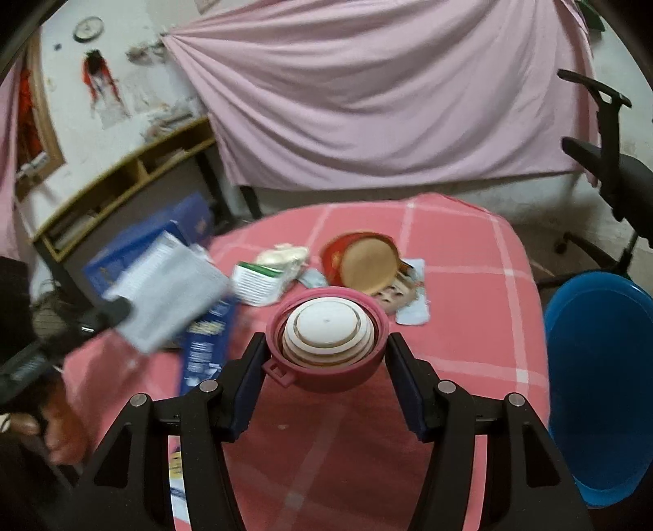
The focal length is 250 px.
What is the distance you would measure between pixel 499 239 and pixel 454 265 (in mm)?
70

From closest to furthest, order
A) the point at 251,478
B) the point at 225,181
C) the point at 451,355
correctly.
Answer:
1. the point at 251,478
2. the point at 451,355
3. the point at 225,181

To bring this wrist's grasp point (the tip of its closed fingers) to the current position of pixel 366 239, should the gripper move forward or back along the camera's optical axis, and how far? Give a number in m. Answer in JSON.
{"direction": "forward", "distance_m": 0.042}

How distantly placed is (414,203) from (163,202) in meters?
1.373

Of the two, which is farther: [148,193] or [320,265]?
[148,193]

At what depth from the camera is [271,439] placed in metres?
0.113

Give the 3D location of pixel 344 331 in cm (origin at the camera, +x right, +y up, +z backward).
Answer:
(0.8, -2.4, -10.2)

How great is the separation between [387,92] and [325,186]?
0.500 meters

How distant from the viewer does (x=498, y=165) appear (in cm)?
72.2

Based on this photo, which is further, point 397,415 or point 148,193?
point 148,193

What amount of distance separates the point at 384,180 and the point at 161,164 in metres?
1.003

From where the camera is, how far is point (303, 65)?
2.337ft

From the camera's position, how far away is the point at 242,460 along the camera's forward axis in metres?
0.104

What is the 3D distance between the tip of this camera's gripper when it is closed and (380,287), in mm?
77

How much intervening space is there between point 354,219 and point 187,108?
4.275 ft

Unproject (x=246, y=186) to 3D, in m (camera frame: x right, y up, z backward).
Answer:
(-0.438, 0.482, -1.309)

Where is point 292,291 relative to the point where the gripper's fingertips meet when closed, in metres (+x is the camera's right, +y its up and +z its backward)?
(-0.029, 0.020, -0.093)

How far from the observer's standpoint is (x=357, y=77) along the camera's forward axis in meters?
0.702

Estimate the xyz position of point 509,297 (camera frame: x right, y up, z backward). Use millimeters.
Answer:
(138, -19, -149)

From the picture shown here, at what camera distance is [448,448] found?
46 millimetres

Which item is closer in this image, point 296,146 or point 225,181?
point 296,146

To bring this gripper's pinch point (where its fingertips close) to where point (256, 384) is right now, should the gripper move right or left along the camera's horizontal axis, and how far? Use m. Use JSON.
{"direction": "left", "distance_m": 0.027}

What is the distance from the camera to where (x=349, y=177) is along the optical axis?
1003 mm

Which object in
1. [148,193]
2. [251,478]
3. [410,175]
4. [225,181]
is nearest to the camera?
[251,478]

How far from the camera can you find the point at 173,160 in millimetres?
907

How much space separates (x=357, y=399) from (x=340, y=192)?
44.41 inches

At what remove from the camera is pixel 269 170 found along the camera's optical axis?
1088mm
